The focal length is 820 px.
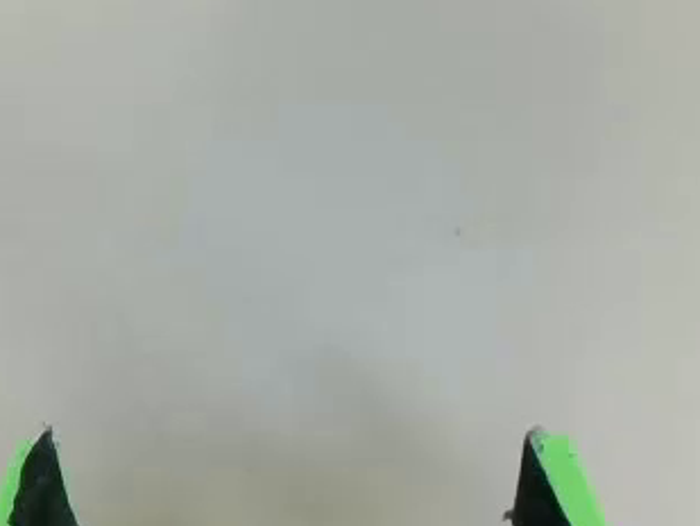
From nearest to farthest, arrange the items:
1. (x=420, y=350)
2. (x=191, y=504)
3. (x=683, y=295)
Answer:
(x=191, y=504), (x=420, y=350), (x=683, y=295)

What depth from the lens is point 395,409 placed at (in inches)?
10.21

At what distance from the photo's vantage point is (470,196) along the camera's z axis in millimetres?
273

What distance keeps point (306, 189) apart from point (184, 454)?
0.301 ft

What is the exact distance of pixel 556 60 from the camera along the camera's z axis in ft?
0.94

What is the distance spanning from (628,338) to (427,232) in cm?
8.4

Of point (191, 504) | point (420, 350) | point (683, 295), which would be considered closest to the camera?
point (191, 504)

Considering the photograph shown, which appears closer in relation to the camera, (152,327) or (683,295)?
(152,327)

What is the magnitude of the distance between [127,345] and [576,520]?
0.547 ft

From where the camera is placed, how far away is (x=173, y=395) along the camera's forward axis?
244 mm

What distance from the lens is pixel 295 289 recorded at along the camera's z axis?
256 millimetres

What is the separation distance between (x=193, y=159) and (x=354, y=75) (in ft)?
0.20

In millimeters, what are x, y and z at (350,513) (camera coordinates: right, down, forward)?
(1, 79, 252)

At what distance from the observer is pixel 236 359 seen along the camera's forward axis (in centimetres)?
25.0

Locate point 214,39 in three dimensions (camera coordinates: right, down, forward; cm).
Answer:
(-4.4, -7.3, 26.0)

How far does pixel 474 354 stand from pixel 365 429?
0.143 ft

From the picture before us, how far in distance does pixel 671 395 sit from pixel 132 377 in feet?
0.62

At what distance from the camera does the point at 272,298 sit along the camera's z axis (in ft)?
0.84

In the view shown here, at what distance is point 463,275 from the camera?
269mm

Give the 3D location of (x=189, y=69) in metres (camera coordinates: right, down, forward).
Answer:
(-0.052, -0.062, 0.257)

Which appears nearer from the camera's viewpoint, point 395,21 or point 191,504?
point 191,504

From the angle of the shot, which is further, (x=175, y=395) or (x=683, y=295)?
(x=683, y=295)

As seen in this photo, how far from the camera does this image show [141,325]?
0.24m
